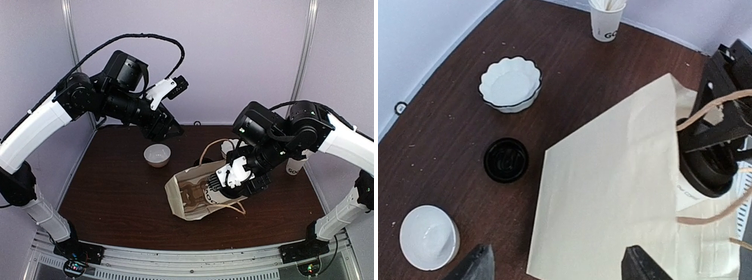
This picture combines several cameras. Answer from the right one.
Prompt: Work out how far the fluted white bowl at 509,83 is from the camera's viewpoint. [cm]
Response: 57.4 cm from the camera.

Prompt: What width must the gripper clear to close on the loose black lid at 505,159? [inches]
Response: Roughly 3.5 in.

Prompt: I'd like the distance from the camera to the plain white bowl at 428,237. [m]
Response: The camera is 0.413 m from the plain white bowl at 428,237.

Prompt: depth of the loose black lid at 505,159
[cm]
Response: The depth is 48.7 cm.

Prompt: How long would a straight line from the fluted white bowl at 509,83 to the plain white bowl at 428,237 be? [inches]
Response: Somewhere around 14.8 in.

